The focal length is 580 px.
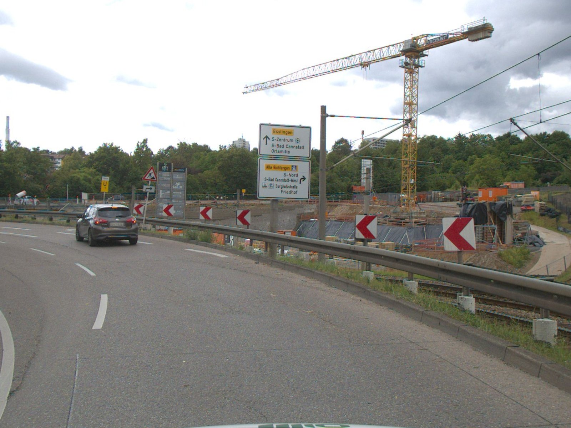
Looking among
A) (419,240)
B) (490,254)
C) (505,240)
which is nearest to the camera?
(490,254)

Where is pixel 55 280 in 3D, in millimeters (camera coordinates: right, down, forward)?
(-4968, 1372, 12355)

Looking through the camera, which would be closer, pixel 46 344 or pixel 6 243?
pixel 46 344

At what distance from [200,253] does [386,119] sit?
7555mm

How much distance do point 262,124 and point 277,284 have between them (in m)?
7.96

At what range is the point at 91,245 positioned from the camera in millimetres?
22024

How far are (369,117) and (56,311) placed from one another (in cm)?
1324

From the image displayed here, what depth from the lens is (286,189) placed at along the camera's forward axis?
733 inches

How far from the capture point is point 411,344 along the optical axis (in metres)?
6.45

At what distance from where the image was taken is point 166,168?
28.3 meters

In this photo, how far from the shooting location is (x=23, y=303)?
944 centimetres

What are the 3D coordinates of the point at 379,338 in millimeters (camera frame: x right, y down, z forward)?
(1089, 1377, 6707)

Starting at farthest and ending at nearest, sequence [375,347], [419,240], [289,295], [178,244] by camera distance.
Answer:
[419,240] > [178,244] > [289,295] > [375,347]

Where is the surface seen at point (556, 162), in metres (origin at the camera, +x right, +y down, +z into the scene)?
(9.61, -1.76, 20.59)

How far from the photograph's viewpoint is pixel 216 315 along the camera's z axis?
832 cm

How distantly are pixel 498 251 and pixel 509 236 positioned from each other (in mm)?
10061

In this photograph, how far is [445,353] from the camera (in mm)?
6143

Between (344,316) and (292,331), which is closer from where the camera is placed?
(292,331)

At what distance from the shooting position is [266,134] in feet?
60.5

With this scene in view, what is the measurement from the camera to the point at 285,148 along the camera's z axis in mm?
18594

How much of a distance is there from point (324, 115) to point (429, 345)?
13.0m

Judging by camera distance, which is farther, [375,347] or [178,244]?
[178,244]

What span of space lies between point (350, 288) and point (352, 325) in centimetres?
334
